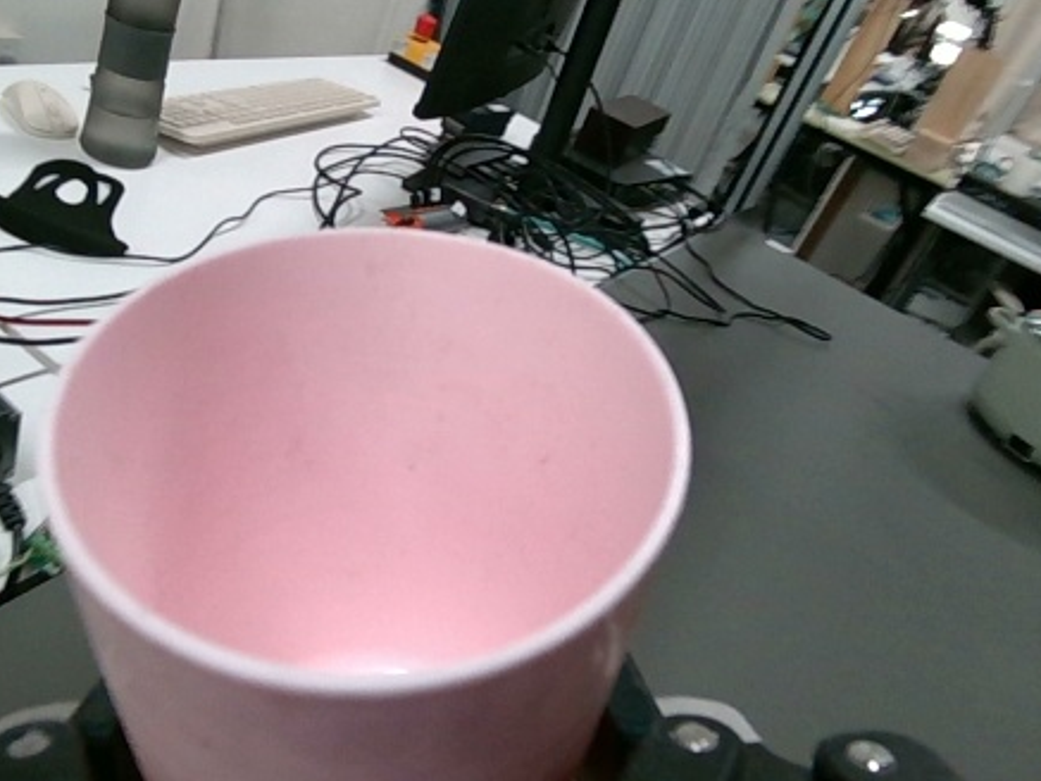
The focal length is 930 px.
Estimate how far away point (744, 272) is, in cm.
135.4
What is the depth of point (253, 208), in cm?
101.2
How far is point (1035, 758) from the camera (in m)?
0.657
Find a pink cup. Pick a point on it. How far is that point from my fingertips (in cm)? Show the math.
Where the fingertips would meet: pixel (381, 685), depth ≈ 16.4 cm
Pink cup: pixel (365, 482), depth ≈ 15.0 cm
Ahead = object depth − fingertip depth = 15.0 − 16.4 = -1.4 cm
Right of the fingertips ≈ -0.2 cm
Down from the fingertips ≈ -3.9 cm
Distance = √(ahead² + right² + down²) = √((-1.4)² + (-0.2)² + (-3.9)²) = 4.1 cm
